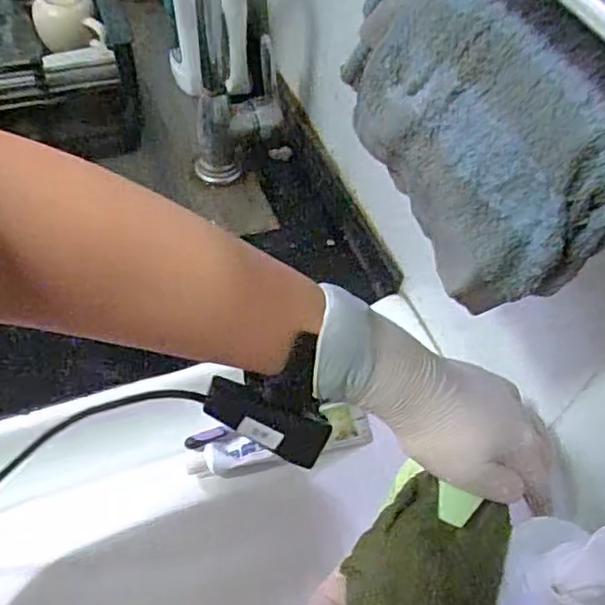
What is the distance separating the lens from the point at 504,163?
0.247 m

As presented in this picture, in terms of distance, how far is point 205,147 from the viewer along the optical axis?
2.296ft

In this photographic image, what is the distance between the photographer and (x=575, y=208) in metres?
0.229

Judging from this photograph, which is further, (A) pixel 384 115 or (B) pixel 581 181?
(A) pixel 384 115

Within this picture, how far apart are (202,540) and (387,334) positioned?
0.301 metres

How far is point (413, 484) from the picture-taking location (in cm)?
35.6

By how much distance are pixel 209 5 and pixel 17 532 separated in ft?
1.917

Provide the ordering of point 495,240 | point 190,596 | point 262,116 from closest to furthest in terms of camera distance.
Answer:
point 495,240 < point 190,596 < point 262,116

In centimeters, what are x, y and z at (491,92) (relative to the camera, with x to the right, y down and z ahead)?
(7.7, -8.5, 25.2)

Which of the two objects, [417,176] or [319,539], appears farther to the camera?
[319,539]

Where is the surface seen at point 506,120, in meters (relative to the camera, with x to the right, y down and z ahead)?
(0.081, -0.072, 0.244)

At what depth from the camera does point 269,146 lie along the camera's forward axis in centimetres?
72.8

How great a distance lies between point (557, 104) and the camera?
8.96 inches

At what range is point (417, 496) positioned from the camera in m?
0.347

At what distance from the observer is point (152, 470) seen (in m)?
0.541

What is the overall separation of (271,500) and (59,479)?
18.1 cm

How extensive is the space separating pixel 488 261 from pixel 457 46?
0.307 feet

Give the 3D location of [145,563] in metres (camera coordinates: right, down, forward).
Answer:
(-0.132, 0.218, 0.508)

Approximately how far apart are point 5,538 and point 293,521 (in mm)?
236

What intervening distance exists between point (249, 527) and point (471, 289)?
1.139ft

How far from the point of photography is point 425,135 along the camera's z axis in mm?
287

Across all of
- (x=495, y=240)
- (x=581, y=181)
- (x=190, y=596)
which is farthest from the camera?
(x=190, y=596)

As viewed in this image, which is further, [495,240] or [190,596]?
[190,596]
